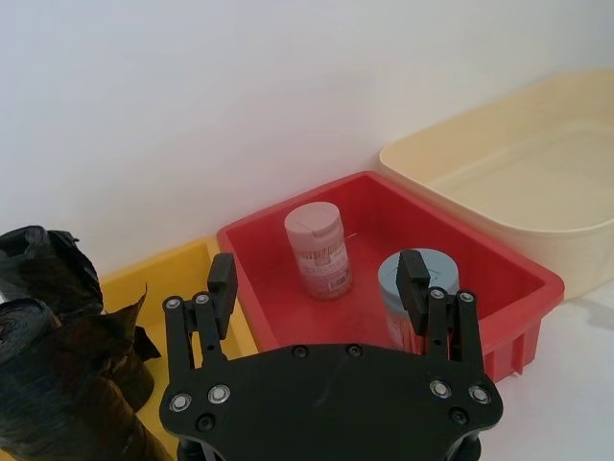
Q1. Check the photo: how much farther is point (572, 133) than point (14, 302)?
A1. Approximately 372 mm.

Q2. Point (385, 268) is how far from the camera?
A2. Approximately 258 mm.

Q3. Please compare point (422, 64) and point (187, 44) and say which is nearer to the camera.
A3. Point (187, 44).

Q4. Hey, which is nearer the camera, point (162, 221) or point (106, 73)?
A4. Point (106, 73).

